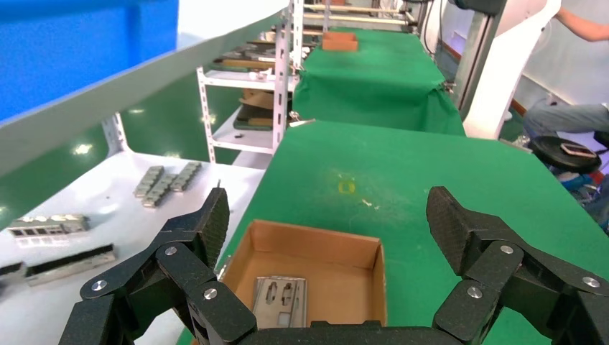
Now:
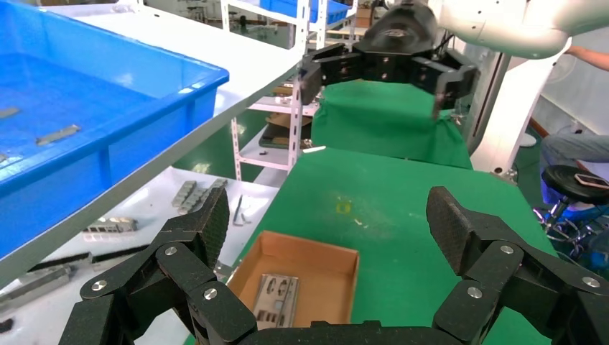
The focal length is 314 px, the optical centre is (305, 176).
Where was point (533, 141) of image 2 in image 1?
[510, 116]
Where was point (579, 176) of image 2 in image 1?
[566, 146]
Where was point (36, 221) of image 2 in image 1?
out of view
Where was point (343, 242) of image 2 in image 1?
[353, 228]
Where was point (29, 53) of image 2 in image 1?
out of view
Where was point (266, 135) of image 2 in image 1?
[241, 116]
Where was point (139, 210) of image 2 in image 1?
[92, 204]
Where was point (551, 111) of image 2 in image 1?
[526, 85]
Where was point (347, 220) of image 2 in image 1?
[354, 201]
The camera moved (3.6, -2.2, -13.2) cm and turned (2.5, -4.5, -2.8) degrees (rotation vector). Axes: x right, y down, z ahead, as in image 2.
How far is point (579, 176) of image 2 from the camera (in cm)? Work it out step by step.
Match in image 1: (566, 146)
Lens distortion: small
Without the rotation = (566, 146) rotated by (-2.5, 4.5, 2.8) degrees = (611, 172)
Disparity in x = 611 - 579 = 32 px
Pixels from centre = 611 - 305 = 306 px
Depth = (focal length · move right - pixels from centre · move ahead) / disparity = (314 · 3.6 - 306 · (-13.2)) / 32 = (1130.4 - (-4039.2)) / 32 = 5169.6 / 32 = 161.6 cm
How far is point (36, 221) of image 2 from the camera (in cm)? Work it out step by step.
Match in image 1: out of view, so can't triangulate
Depth ≈ 21.2 cm
